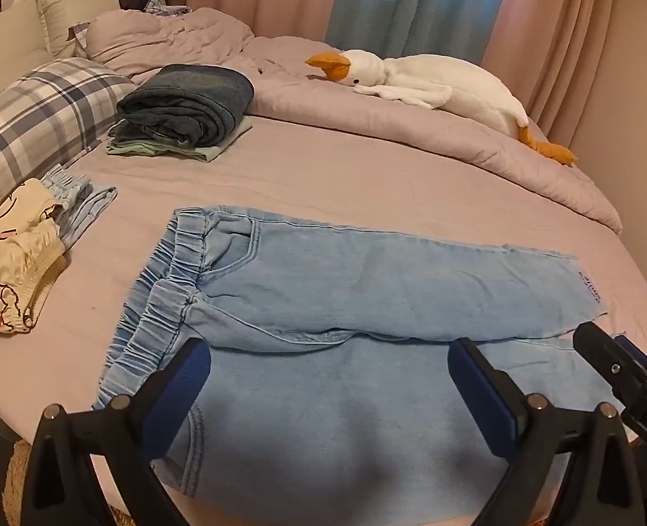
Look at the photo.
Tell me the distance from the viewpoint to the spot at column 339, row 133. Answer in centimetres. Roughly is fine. Roughly 59 centimetres
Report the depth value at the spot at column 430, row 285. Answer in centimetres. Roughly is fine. Roughly 29 centimetres
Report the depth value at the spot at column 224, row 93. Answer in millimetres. Roughly 431 millimetres
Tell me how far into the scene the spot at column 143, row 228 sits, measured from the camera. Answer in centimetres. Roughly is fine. Roughly 31 centimetres
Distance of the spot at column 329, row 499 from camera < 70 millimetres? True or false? False
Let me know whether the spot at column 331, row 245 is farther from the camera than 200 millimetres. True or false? True
